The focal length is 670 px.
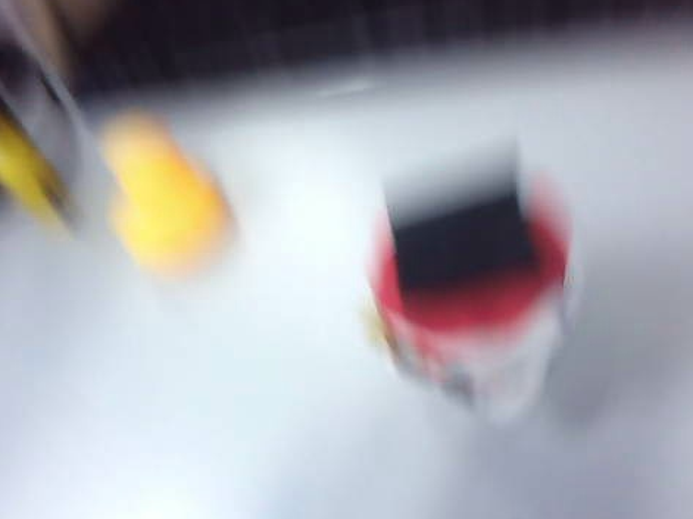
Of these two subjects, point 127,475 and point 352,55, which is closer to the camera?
point 127,475

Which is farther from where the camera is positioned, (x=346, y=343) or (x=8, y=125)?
(x=8, y=125)

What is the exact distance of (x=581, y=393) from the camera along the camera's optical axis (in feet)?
0.58

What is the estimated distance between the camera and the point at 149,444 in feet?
0.73

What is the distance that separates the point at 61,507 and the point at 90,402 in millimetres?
38

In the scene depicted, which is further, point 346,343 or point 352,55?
point 352,55

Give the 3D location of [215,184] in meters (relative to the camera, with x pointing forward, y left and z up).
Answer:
(0.276, 0.054, 0.031)

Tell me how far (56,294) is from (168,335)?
7.3cm

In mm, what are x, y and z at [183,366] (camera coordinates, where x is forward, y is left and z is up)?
(236, 58, -38)

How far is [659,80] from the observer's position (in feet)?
0.72

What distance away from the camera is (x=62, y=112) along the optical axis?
1.216ft

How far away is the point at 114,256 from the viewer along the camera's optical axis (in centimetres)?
28.6

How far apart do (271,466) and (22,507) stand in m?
0.10

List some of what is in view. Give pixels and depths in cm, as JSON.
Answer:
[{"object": "white doll", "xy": [475, 305], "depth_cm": 14.8}]

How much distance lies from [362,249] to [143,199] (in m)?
0.09

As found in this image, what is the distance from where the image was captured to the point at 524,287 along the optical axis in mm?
145

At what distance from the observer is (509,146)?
23.0 cm

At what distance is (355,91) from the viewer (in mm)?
278
